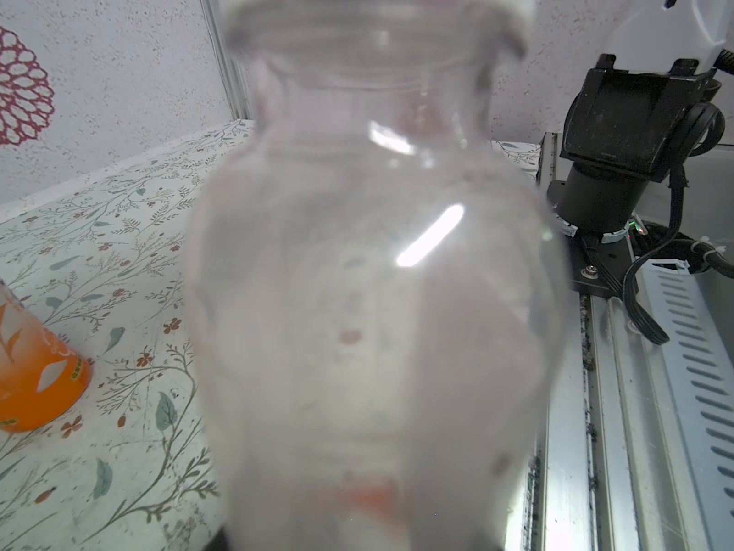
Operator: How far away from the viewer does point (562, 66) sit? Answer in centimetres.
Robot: 49.6 centimetres.
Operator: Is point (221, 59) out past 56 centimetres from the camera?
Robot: Yes.
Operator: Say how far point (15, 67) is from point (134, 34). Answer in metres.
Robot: 0.206 metres.
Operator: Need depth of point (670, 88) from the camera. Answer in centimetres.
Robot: 22.3 centimetres.
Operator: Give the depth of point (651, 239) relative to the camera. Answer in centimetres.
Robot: 31.2 centimetres.
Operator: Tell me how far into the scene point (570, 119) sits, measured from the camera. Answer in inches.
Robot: 10.5 inches.
